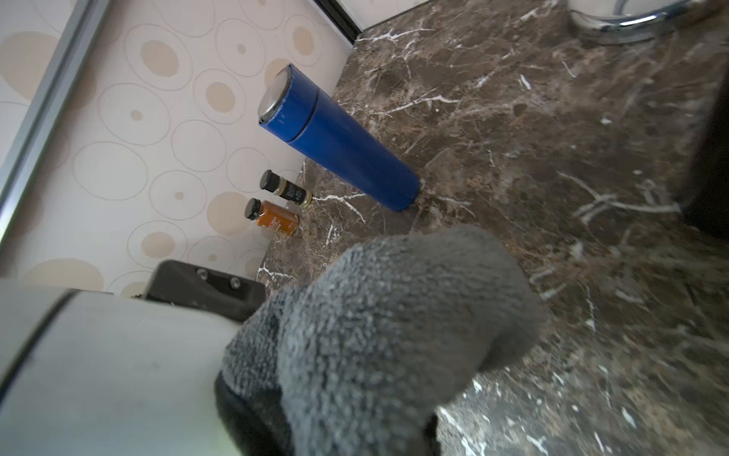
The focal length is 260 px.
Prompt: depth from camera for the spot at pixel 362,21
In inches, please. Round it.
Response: 26 inches or so.

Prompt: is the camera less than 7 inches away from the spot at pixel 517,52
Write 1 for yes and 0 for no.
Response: 0

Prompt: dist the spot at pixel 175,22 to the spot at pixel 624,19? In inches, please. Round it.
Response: 27 inches or so.

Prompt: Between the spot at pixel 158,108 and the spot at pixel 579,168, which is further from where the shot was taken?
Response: It's the spot at pixel 158,108.

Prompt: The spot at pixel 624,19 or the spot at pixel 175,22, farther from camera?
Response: the spot at pixel 175,22

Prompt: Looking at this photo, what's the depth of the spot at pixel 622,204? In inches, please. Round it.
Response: About 9 inches from the camera.

